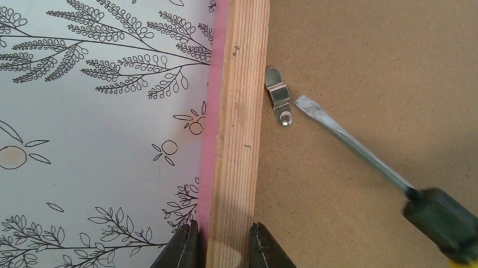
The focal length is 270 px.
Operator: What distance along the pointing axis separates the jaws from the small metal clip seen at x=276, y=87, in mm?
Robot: Approximately 30 mm.
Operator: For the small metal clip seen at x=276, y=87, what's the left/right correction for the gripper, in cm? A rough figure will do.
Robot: Something like 2 cm to the right.
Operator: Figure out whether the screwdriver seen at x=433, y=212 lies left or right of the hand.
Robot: The answer is right.
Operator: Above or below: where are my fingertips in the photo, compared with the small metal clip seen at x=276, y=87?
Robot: In the photo, the fingertips are below the small metal clip seen at x=276, y=87.
